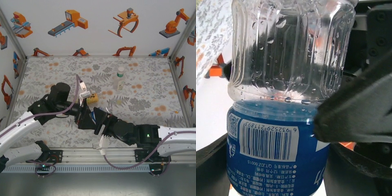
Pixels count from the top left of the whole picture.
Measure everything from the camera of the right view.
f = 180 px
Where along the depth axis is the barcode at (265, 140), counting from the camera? 8.2 cm
